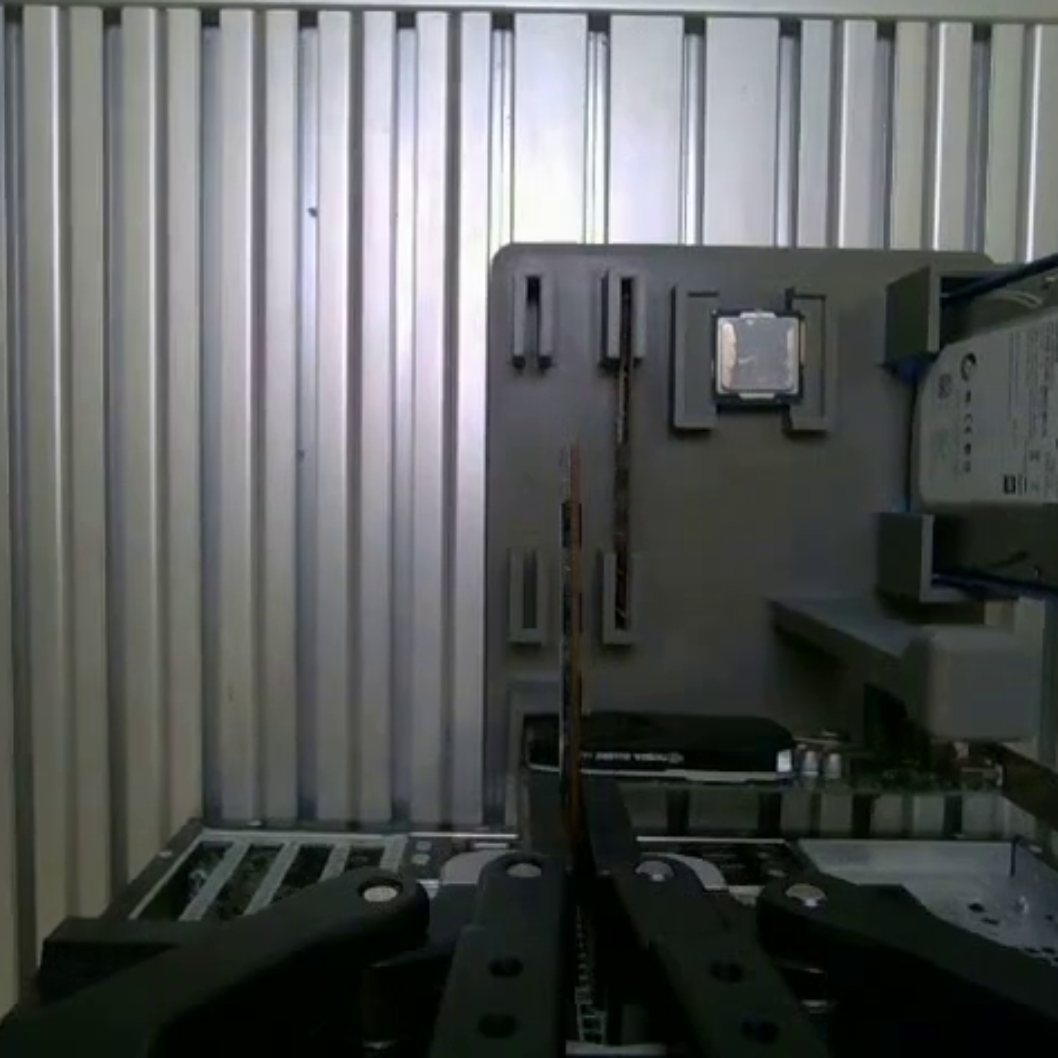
The picture puts the processor chip at a depth of 343 mm.
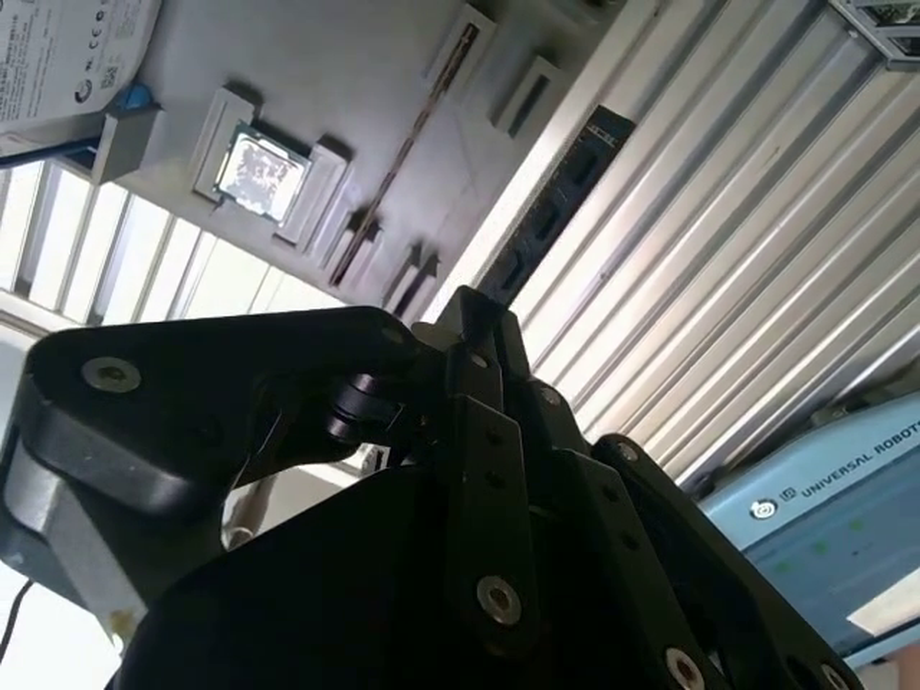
The picture puts the square silver processor chip at a depth of 268 mm.
